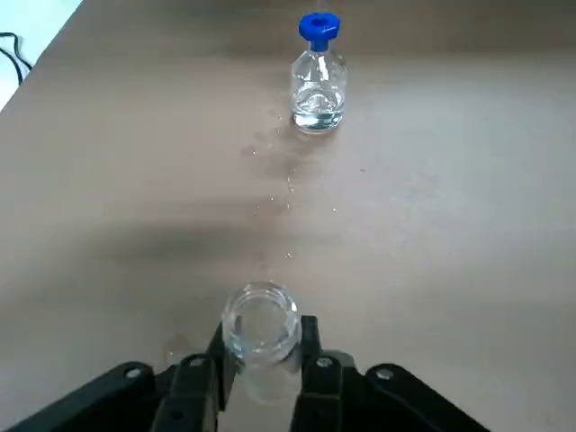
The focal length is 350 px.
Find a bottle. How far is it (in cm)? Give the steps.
Location: (317, 79)
Edge pixels: (291, 72), (346, 72)
Apparent size = 346 - 291 = 55 px
Real size ≈ 5.5 cm
Distance from the camera = focal length · real size / apparent size = 350 · 5.5 / 55 = 35.0 cm
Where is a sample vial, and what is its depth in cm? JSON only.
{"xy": [262, 335], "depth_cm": 13.4}
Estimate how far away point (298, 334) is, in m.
0.13
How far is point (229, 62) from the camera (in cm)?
47.1
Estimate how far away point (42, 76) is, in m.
0.48
